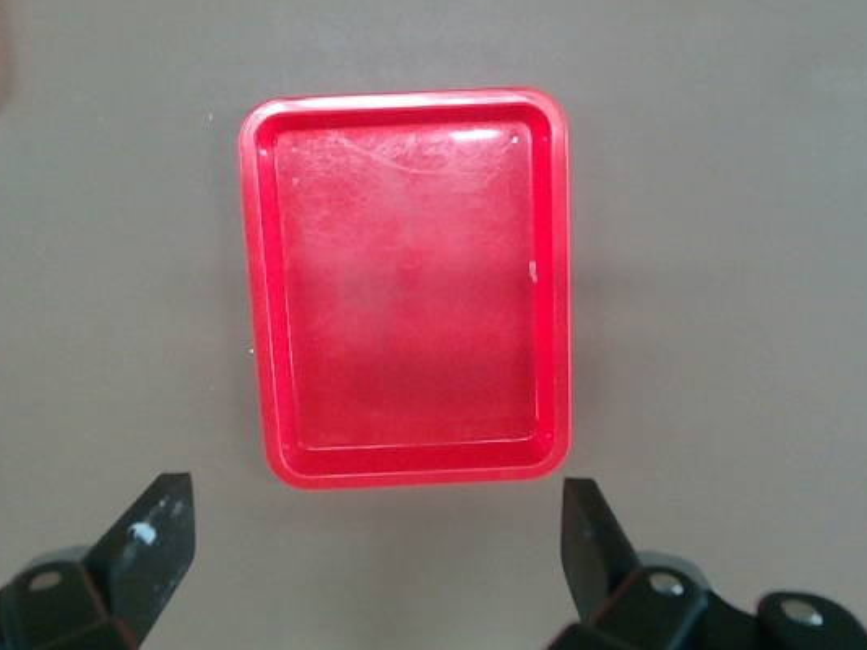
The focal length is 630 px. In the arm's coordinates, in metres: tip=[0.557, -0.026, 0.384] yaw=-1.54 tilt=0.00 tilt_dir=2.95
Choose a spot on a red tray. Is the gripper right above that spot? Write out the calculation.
Red tray: pixel (409, 215)
Spot straight below the gripper: (410, 277)
Error right in the image ≈ 0.000 m
Error up in the image ≈ 0.054 m
Image right, in the arm's axes = (cos(yaw), sin(yaw)) = (cos(-1.54), sin(-1.54)) = (0.031, -1.000)
Image up, in the arm's axes = (-sin(yaw), cos(yaw)) = (1.000, 0.031)
Move = error right × image right + error up × image up = 0.000 × (0.031, -1.000) + 0.054 × (1.000, 0.031) = (0.054, 0.002) m
Goal = tip + move = (0.557, -0.026) + (0.054, 0.002) = (0.611, -0.024) m
Length of the move = √(0.054² + 0.002²) = 0.054 m
Lined up (within 0.02 m)? 0.054 ≥ 0.02, so no
